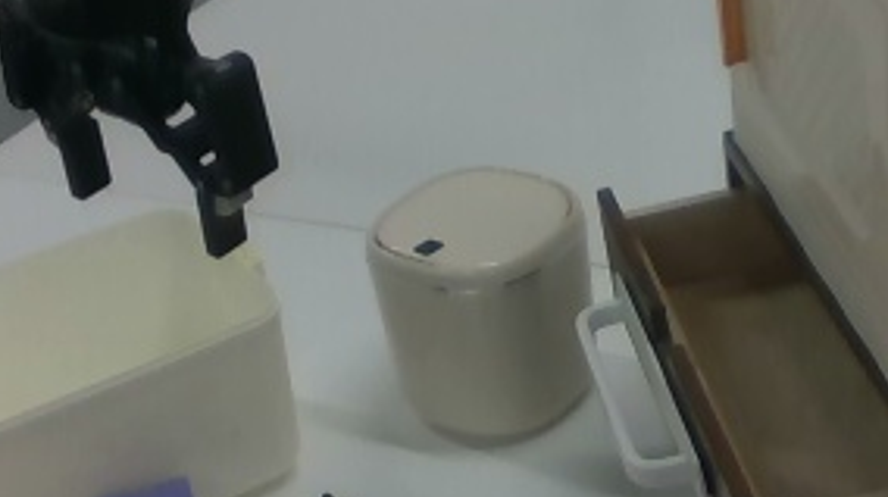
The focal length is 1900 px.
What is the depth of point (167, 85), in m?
0.835
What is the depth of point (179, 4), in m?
0.826
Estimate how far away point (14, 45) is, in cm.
88.6
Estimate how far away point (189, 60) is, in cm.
83.1
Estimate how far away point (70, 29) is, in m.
0.811
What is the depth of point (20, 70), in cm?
89.4
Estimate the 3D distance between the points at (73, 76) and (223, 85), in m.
0.083
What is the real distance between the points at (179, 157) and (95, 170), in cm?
9.4
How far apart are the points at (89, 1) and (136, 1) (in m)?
0.020
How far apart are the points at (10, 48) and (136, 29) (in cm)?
10.5
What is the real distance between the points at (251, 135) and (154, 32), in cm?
6.2
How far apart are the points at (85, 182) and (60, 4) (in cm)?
14.0
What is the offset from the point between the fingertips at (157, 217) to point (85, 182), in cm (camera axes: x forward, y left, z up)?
1.3, 3.8, 1.8
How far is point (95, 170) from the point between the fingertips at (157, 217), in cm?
4.5
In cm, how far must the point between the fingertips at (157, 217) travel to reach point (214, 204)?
5.8
